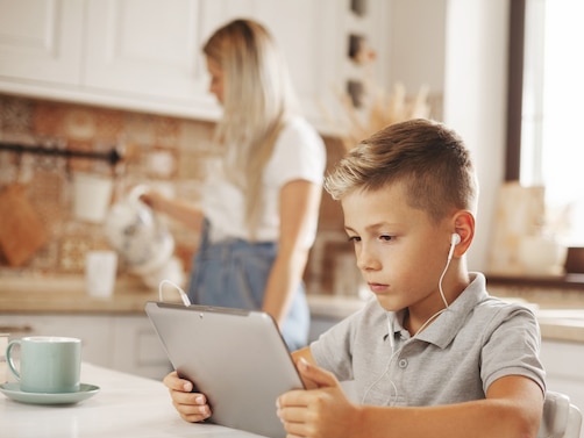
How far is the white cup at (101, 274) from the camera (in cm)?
294.3
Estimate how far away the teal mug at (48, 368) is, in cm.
119.5
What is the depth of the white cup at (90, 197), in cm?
309.8
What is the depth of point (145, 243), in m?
3.03
